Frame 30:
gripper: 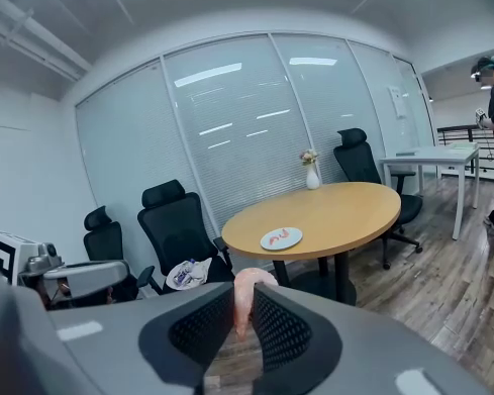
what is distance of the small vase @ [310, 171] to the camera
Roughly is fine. 1124 mm
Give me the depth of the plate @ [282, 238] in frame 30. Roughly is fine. 524 mm
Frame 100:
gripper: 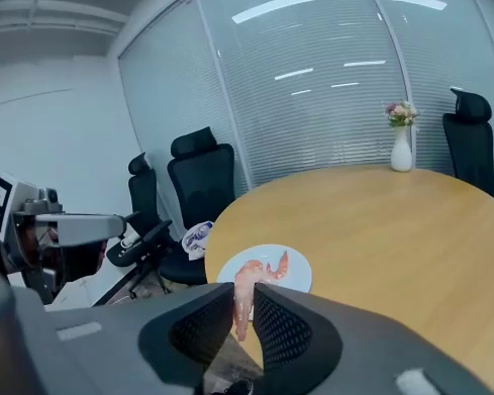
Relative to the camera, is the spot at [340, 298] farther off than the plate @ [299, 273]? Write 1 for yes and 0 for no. 0
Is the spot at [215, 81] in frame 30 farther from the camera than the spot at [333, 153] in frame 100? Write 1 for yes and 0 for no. 1
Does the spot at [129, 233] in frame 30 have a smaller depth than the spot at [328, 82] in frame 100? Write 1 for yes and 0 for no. 0
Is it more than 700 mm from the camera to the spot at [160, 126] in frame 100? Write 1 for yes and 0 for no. 1
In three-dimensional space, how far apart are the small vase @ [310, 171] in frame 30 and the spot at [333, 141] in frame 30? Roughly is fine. 544 mm
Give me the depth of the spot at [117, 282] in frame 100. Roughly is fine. 1142 mm
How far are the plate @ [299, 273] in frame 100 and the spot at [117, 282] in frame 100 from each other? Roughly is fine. 1850 mm
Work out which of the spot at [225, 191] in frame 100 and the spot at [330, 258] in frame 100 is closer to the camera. The spot at [330, 258] in frame 100
